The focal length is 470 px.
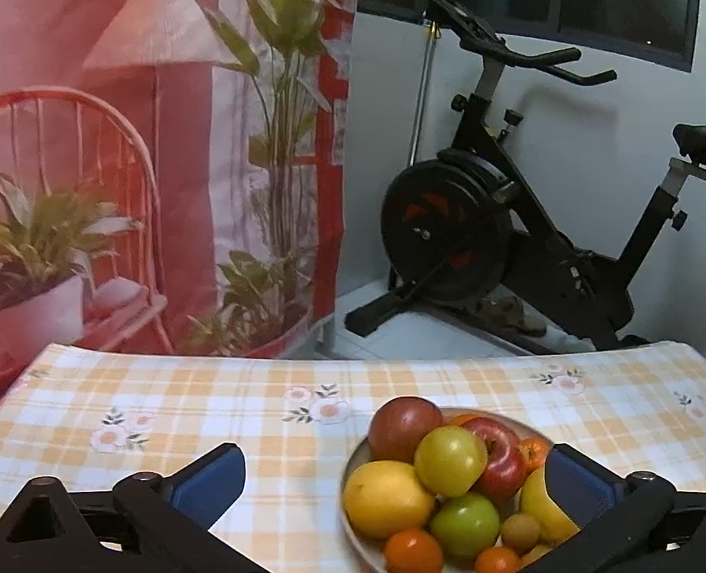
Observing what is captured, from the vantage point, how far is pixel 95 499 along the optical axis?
0.284 feet

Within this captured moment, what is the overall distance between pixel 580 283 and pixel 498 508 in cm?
94.8

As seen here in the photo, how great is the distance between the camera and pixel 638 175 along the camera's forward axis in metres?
1.188

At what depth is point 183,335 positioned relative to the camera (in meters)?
0.758

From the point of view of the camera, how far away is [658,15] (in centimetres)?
106.2

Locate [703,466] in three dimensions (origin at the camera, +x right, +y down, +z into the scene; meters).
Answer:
(0.349, 0.172, 0.342)

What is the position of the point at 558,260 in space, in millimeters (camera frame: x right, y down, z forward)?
(492, -72, 1047)

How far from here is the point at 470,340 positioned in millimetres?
1466

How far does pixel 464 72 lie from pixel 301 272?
1037 mm

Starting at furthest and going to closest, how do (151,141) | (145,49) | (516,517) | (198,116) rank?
(198,116)
(151,141)
(145,49)
(516,517)

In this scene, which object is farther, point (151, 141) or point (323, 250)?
point (323, 250)

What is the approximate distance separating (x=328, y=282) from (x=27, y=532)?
3.403 feet

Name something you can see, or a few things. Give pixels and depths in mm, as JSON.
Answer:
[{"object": "yellow-green apple", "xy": [451, 460], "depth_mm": 271}, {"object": "black exercise bike", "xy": [502, 240], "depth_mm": 1287}, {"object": "tablecloth", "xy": [165, 408], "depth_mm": 415}]

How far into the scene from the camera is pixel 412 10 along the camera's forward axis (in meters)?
1.560

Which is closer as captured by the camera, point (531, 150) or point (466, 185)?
point (466, 185)

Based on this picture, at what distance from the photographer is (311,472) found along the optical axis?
35.7 centimetres

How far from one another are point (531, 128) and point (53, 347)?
144.4 cm

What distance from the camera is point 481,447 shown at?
281 mm
